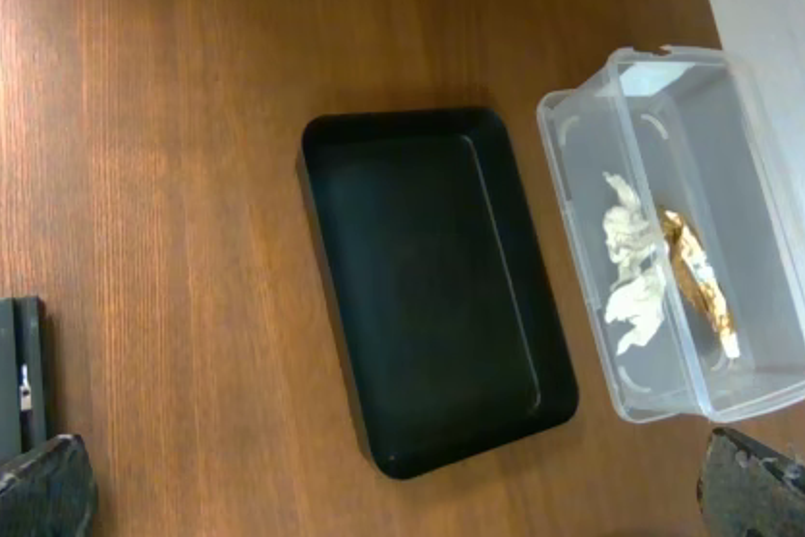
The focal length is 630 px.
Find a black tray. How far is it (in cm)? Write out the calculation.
Position in the image: (454, 352)
Edges: (386, 114), (480, 451)
Size in pixels = sqrt((480 - 386)**2 + (451 - 114)**2) = 350 px
Physical size ~ 28.1 cm
Distance from the camera = focal length * physical size / size in pixels = 630 * 28.1 / 350 = 50.6 cm
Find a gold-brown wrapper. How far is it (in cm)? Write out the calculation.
Position in the image: (686, 254)
Edges: (667, 211), (728, 355)
Size in pixels = sqrt((728 - 667)**2 + (355 - 211)**2) = 156 px
Physical size ~ 15.2 cm
Distance from the camera = focal length * physical size / size in pixels = 630 * 15.2 / 156 = 61.4 cm
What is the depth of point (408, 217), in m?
0.52
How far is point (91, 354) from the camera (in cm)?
40.2
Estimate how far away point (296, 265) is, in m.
0.47
